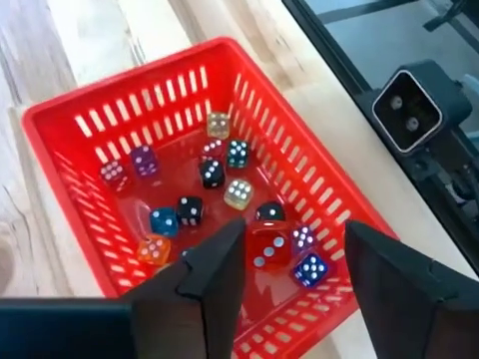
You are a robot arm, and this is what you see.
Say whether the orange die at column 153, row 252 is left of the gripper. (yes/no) Yes.
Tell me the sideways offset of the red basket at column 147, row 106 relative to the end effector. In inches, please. Left: 3.1 inches.
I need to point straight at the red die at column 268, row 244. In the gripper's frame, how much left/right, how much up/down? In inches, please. Left: 0.4 inches / down: 1.6 inches.
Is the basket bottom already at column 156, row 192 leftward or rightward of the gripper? Left.
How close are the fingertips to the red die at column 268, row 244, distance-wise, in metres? 0.077 metres.
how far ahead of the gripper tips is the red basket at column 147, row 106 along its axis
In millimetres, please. 88 millimetres.
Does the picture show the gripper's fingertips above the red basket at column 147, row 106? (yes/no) No.
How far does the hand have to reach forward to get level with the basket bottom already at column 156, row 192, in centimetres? 8.4 centimetres.
